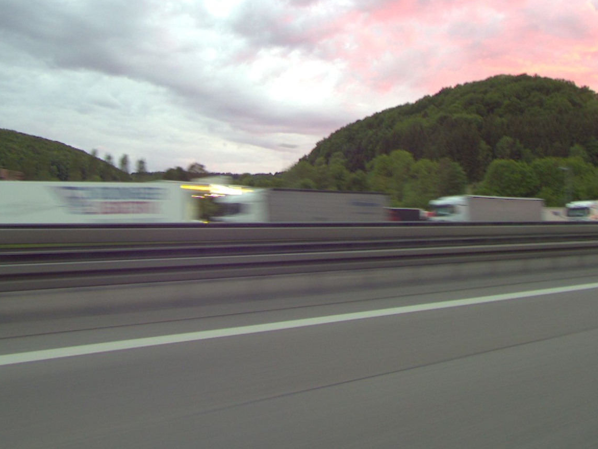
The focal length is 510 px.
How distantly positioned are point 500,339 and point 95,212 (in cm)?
2931

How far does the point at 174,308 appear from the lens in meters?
7.62

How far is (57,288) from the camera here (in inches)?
238

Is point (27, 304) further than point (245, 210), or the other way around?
point (245, 210)

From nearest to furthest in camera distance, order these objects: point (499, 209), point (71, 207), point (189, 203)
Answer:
1. point (71, 207)
2. point (189, 203)
3. point (499, 209)

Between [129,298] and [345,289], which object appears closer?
[129,298]

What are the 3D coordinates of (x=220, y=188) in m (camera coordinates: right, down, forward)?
(-8.63, -3.71, 54.97)

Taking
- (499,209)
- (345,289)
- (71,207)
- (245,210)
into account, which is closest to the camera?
(345,289)

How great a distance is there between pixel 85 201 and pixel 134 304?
85.2 ft

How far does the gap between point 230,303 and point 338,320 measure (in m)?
1.74

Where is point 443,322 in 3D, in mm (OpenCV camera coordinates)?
(1966, 1301, 7544)

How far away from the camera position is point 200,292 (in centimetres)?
899

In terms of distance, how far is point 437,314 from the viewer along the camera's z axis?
810cm

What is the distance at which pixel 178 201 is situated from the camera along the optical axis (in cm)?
3506

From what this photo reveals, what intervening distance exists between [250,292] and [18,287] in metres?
4.27

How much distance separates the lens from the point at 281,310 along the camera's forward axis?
7.74 m

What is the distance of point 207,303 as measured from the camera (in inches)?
314

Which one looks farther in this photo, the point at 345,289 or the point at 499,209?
the point at 499,209

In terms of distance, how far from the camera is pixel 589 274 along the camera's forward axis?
14.0 meters

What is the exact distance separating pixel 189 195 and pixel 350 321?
1171 inches

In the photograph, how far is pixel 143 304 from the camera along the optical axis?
7.58m

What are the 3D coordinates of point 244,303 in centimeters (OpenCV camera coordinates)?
(-89, 121, 815)

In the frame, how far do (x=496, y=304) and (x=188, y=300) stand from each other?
5074 mm
